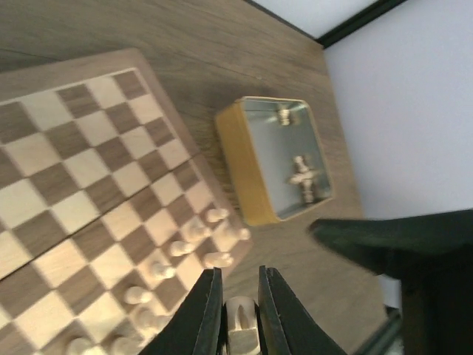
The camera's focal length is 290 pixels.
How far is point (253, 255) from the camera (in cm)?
42.3
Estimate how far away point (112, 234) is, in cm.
26.9
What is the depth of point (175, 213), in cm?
32.1
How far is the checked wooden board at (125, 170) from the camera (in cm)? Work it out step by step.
Actual size ≈ 29.5 cm
Edge pixels: (125, 50), (125, 336)
Size in the image = 336 − 50 = 286 px
Depth = focal length × actual size ÷ size in the image = 290 × 29.5 ÷ 286 = 29.9 cm
